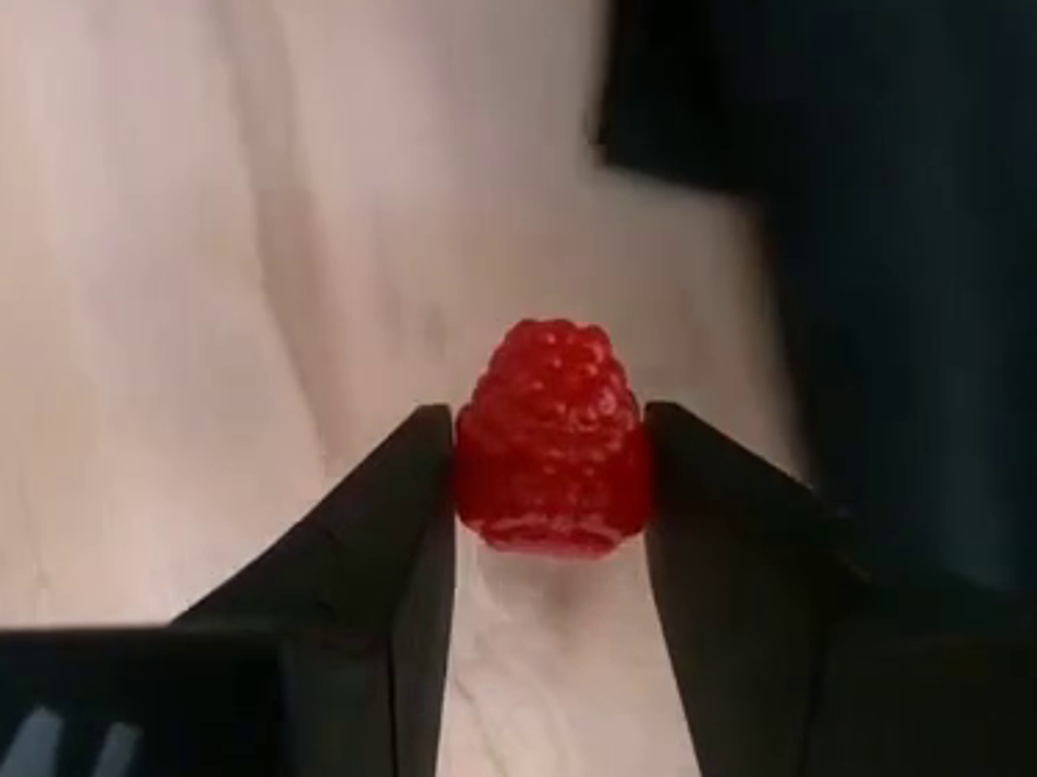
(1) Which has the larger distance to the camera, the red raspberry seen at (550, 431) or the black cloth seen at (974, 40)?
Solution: black cloth
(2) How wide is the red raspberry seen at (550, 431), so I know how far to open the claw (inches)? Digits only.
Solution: 0.8
